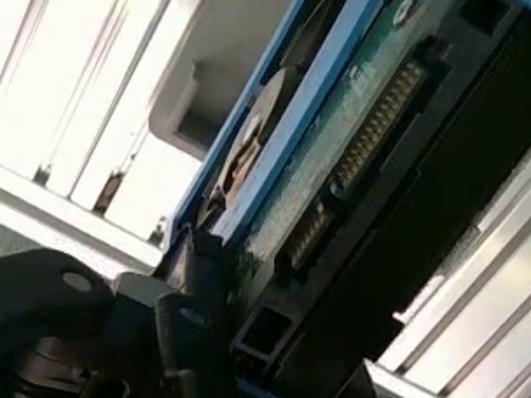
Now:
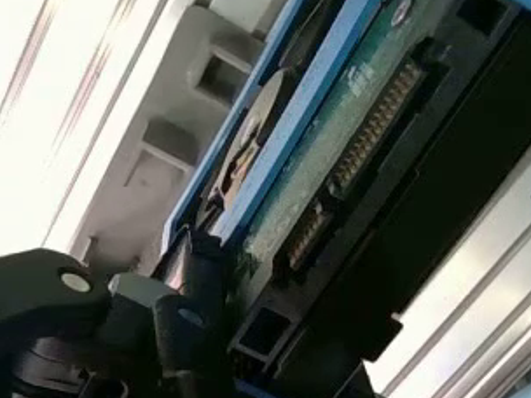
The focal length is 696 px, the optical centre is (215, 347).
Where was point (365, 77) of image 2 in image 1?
moved
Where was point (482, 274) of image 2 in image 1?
out of view
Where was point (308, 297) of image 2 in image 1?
moved
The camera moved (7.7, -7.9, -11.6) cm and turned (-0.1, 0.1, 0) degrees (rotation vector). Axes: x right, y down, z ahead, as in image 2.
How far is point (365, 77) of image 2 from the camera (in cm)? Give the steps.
In image 1: it moved, so can't triangulate
Estimated depth: about 12.0 cm
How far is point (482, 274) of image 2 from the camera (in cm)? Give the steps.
In image 1: out of view, so can't triangulate
Estimated depth: about 52.0 cm
